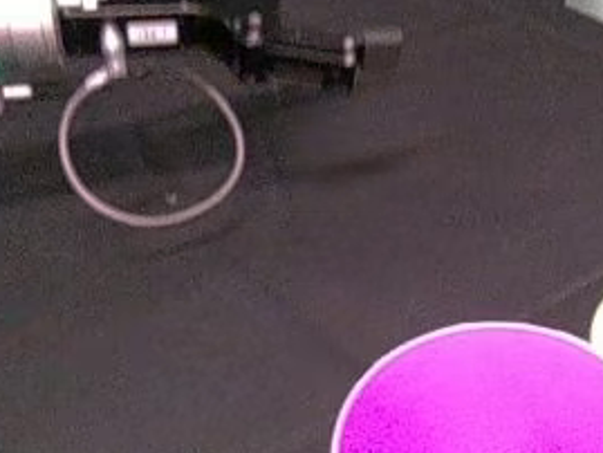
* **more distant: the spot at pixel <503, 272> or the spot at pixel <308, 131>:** spot at pixel <308, 131>
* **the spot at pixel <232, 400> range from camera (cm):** 35.2
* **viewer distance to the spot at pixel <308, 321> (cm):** 38.7
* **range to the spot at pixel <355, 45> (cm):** 40.4
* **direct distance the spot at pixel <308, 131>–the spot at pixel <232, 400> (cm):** 21.8
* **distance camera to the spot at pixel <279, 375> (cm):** 36.0
